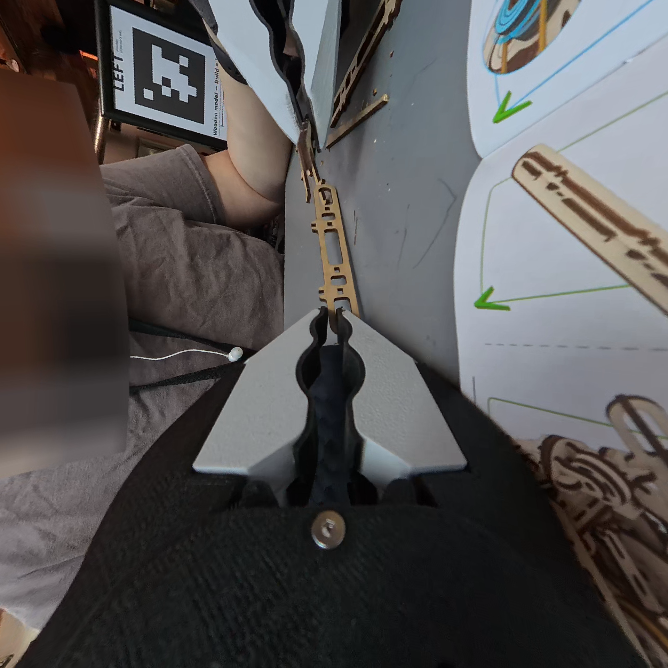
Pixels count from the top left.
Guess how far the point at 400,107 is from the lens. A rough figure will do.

14 cm

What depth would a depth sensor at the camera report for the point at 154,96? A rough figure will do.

69 cm

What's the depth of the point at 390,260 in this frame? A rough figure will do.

14 cm

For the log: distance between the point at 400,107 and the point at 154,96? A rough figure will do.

86 cm

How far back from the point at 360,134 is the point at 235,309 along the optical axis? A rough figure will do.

15 cm

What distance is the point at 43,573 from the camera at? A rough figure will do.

24 cm

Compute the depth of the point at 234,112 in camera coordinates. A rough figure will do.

31 cm

